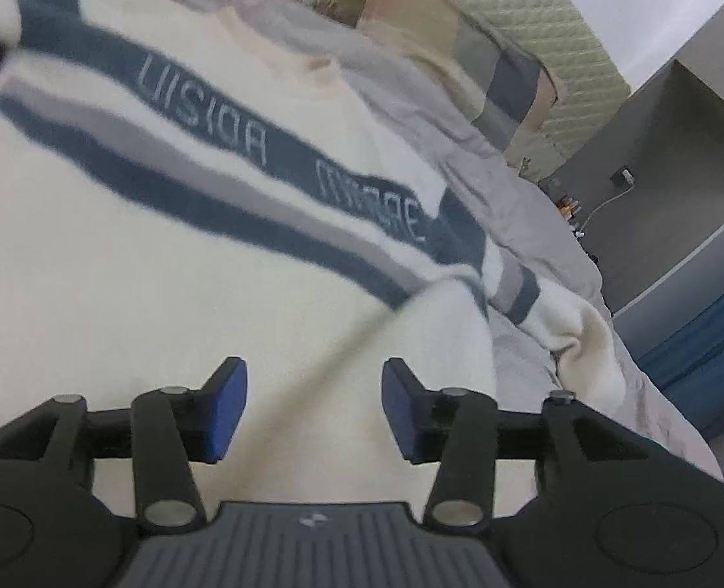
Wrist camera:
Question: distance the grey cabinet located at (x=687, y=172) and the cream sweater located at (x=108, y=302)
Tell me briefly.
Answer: 203 centimeters

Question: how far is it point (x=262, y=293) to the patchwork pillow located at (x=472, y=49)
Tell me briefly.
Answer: Around 101 centimeters, point to point.

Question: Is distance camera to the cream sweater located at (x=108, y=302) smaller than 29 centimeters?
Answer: yes

